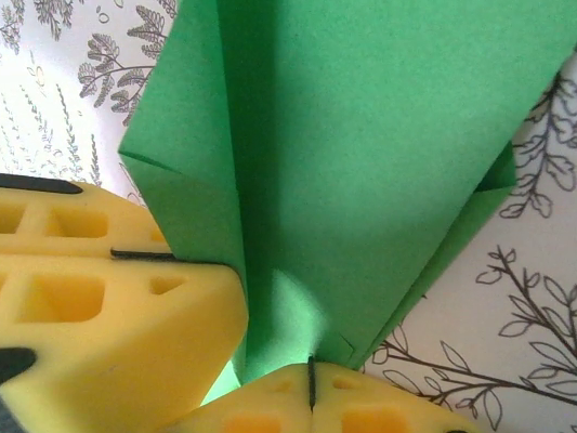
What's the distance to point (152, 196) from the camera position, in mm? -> ~65 millimetres
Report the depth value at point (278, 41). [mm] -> ~64 millimetres
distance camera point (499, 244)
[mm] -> ~59 millimetres
